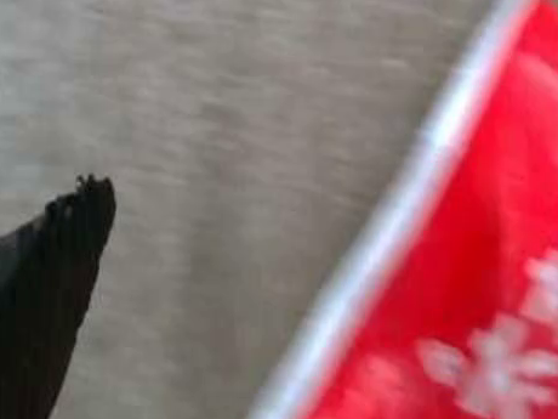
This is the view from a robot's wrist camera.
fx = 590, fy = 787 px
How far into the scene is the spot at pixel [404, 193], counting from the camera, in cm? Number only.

17.5

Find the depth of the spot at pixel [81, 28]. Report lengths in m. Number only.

0.206

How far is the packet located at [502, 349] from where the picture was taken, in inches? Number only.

6.5

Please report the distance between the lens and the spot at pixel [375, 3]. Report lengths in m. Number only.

0.190

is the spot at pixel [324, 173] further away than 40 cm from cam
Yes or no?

no

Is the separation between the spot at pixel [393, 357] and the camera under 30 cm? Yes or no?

yes

